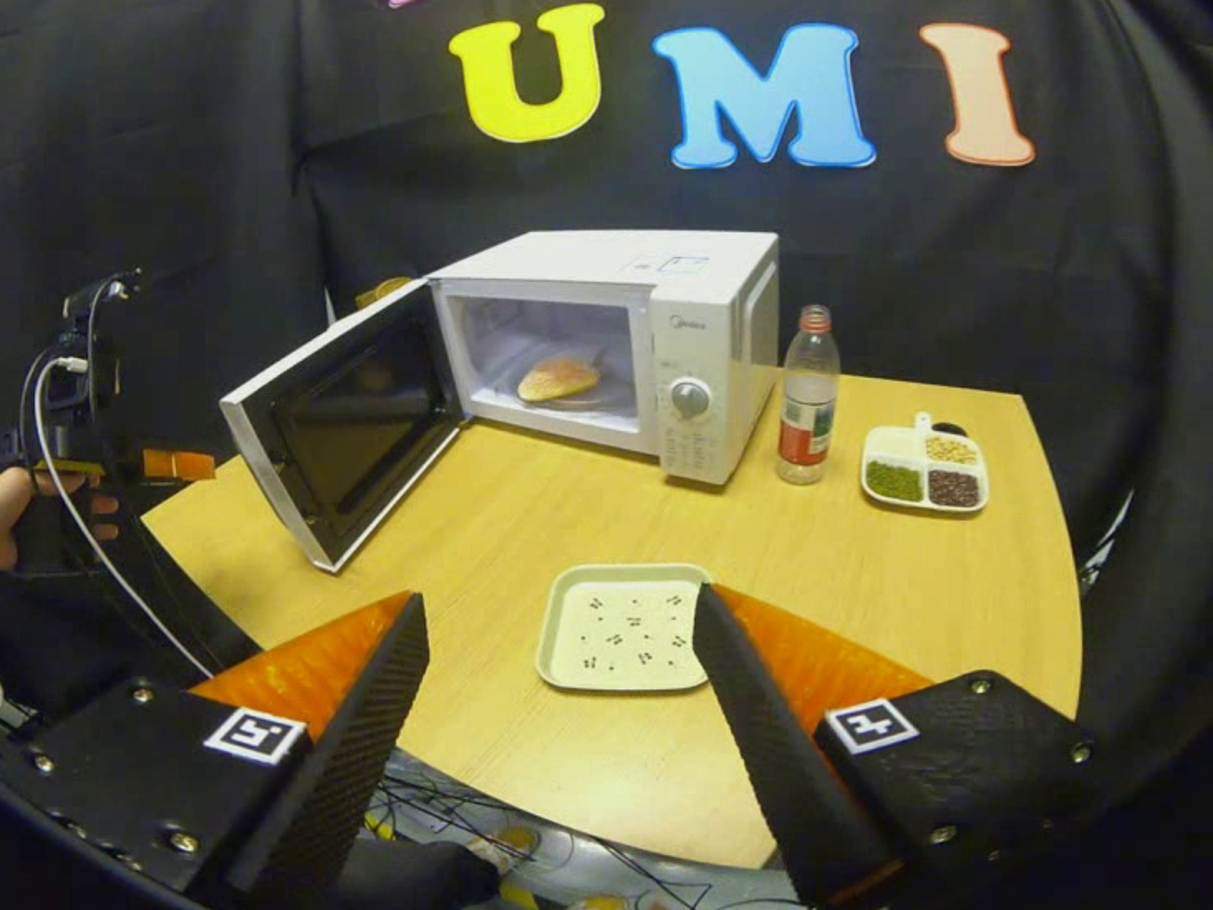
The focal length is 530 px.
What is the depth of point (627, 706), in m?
0.335
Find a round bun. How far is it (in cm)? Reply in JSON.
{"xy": [559, 378], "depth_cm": 73.6}
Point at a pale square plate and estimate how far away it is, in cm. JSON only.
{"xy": [625, 627], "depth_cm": 41.0}
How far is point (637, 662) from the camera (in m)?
0.372
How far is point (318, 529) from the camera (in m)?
0.504
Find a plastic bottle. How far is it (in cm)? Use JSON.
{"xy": [809, 395], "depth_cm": 49.5}
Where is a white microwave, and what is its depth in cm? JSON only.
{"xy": [708, 320], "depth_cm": 46.7}
